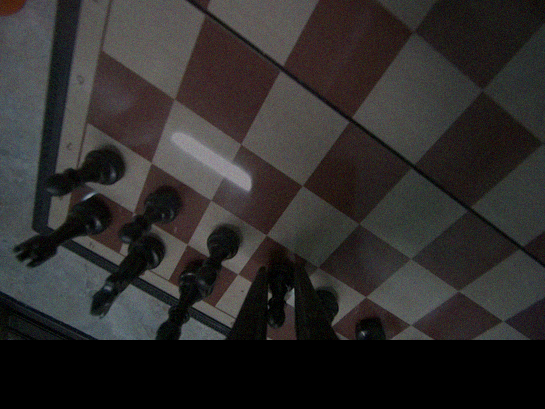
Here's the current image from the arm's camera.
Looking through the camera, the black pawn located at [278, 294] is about 0.088 m away.
